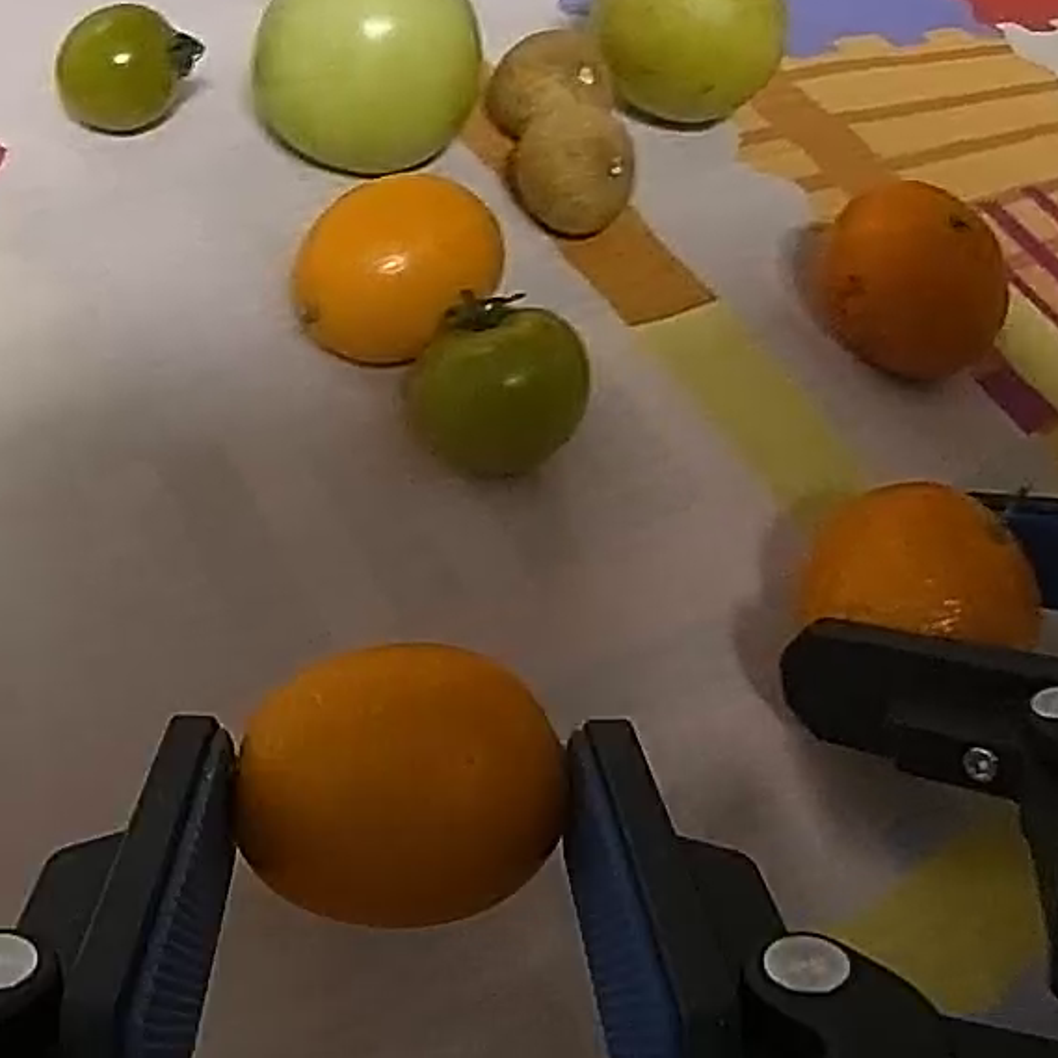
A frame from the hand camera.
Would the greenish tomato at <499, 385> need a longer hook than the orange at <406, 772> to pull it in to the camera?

yes

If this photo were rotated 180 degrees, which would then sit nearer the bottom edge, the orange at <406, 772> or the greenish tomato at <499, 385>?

the greenish tomato

